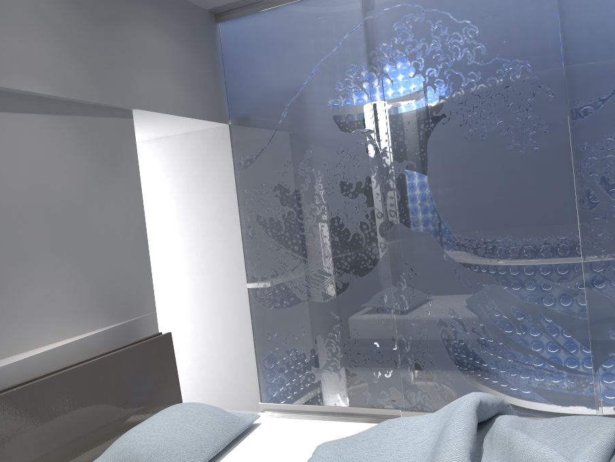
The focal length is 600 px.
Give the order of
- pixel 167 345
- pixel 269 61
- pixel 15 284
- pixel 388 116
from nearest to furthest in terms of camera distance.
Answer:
1. pixel 15 284
2. pixel 167 345
3. pixel 388 116
4. pixel 269 61

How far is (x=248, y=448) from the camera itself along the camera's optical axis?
2.44m

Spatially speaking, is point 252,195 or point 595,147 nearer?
point 595,147

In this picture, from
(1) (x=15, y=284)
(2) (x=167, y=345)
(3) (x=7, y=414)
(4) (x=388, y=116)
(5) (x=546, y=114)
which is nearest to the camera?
(3) (x=7, y=414)

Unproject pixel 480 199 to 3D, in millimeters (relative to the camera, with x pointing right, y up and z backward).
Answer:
(974, 175, -3385)

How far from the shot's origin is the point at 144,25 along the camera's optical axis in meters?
3.35

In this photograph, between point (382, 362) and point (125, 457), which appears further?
point (382, 362)

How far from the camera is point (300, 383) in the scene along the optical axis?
4.00 meters

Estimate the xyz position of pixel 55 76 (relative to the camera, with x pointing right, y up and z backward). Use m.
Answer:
(-1.15, 0.70, -2.71)

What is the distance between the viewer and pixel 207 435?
2367 millimetres

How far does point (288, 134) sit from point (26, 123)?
170 cm

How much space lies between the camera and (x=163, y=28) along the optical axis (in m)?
3.50

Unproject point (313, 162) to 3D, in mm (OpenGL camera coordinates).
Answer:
(41, 436, -3827)

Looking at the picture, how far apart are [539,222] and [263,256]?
5.76ft

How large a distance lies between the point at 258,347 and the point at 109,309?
1.38 metres

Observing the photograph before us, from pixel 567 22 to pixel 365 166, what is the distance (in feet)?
4.36

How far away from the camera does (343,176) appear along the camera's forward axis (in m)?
3.75

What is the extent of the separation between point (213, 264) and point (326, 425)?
191cm

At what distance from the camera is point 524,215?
329 cm

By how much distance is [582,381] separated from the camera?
10.6ft

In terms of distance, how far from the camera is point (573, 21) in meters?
3.09

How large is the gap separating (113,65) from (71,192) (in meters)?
0.73

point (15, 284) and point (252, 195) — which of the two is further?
point (252, 195)
